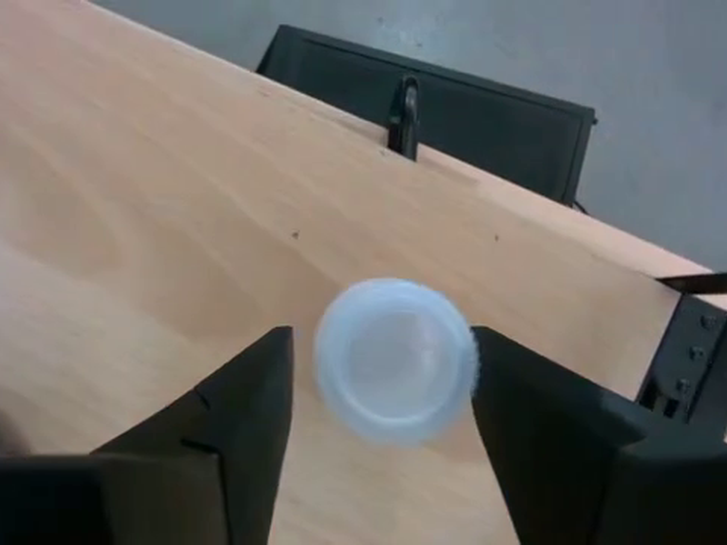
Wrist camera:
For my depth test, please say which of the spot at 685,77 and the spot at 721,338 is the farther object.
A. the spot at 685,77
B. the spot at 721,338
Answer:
A
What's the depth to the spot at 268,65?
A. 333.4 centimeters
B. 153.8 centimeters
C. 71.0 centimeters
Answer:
C
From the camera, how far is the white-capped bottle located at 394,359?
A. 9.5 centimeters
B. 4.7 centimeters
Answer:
A
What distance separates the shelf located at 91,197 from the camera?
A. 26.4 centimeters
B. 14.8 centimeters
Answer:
B
